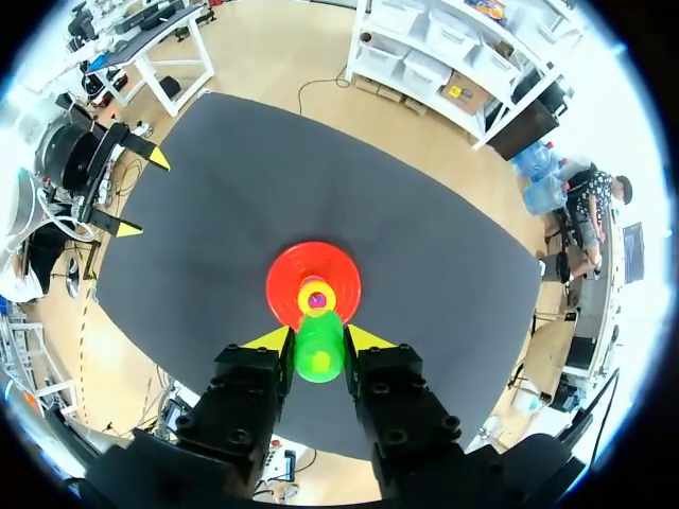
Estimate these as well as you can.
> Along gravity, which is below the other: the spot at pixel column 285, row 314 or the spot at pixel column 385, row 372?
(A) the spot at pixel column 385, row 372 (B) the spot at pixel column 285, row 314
(B) the spot at pixel column 285, row 314
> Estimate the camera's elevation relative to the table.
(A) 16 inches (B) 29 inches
(A) 16 inches
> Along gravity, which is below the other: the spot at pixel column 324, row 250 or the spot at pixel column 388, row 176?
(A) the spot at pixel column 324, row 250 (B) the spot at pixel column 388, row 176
(B) the spot at pixel column 388, row 176
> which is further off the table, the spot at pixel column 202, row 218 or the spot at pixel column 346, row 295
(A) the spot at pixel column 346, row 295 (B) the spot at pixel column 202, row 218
(A) the spot at pixel column 346, row 295
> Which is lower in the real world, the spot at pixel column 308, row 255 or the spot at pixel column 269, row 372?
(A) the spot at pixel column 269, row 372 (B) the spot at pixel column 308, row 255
(B) the spot at pixel column 308, row 255
